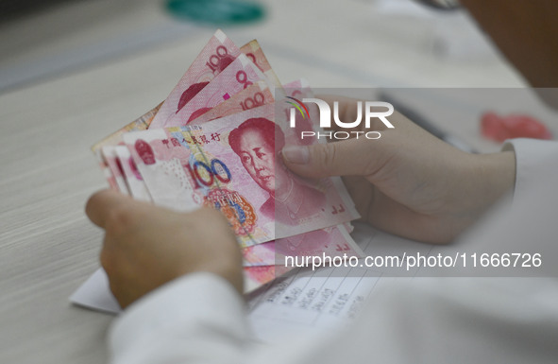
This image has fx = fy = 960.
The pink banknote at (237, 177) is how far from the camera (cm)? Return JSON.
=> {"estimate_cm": 62.4}
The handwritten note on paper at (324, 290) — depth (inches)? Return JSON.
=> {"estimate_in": 22.5}
